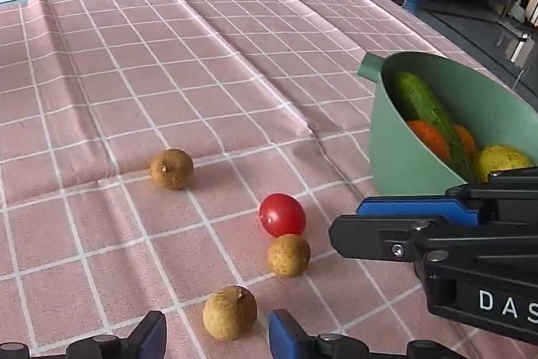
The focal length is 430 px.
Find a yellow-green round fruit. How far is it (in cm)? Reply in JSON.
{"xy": [494, 158], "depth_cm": 28.2}
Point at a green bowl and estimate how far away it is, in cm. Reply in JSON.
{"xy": [485, 107], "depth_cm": 32.3}
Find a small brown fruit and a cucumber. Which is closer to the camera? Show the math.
Small brown fruit: pixel (229, 312), depth ≈ 19.8 cm
Cucumber: pixel (415, 97), depth ≈ 27.7 cm
Compare the depths: 19.8 < 27.7
Closer to the camera: small brown fruit
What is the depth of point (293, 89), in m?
0.38
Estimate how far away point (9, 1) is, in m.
1.34
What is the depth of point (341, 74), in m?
0.42
